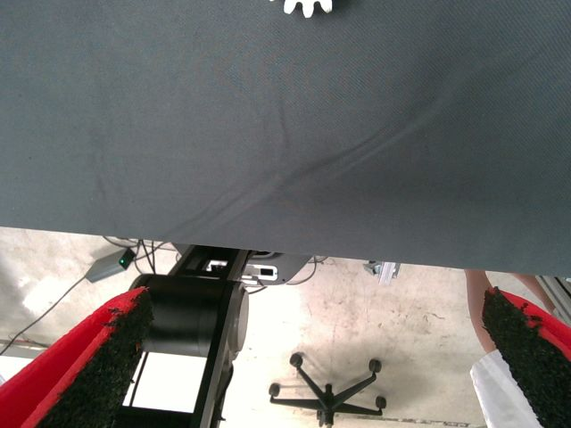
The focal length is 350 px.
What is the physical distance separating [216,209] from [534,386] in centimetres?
18.9

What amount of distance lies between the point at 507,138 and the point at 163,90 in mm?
187

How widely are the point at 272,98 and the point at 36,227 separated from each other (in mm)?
205

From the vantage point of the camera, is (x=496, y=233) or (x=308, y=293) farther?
(x=308, y=293)

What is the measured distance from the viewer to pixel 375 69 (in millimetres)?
169

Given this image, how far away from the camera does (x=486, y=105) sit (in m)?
0.17

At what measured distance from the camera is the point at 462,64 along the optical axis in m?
0.16

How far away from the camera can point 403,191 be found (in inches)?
8.19

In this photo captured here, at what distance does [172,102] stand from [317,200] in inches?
3.99

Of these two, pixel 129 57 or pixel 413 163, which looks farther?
pixel 413 163

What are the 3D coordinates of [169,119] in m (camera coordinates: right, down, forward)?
(-0.066, -0.057, 0.193)

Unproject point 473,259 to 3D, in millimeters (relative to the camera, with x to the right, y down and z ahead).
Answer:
(128, 27, 236)

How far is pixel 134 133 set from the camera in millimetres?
200

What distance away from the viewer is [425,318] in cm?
164.7

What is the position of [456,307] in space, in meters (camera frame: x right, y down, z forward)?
(0.782, 0.401, 1.582)

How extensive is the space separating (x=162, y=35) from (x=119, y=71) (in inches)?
1.28

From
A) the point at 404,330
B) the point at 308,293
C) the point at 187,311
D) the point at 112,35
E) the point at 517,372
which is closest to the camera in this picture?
the point at 517,372

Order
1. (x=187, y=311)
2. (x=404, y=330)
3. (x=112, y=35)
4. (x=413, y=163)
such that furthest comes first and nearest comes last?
(x=404, y=330), (x=187, y=311), (x=413, y=163), (x=112, y=35)

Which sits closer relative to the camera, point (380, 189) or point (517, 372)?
point (517, 372)

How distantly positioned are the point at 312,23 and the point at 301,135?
0.06 metres

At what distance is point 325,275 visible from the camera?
152.5 centimetres

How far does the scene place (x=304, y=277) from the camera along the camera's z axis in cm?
154.6

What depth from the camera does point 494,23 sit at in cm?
15.2
